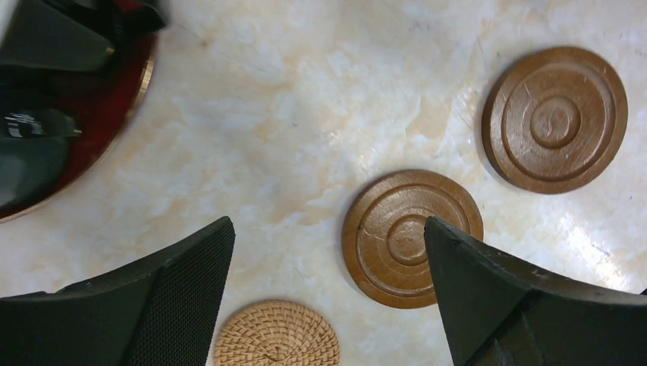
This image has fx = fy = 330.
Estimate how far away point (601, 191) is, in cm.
26.7
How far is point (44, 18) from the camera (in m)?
0.13
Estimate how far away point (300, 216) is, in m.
0.25
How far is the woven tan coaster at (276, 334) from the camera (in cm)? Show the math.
Physical size ≈ 9.0 cm
Edges: (220, 332), (335, 332)
Size in the image = 335 - 220 = 115 px
Depth = focal length * physical size / size in the image = 330 * 9.0 / 115 = 25.8 cm
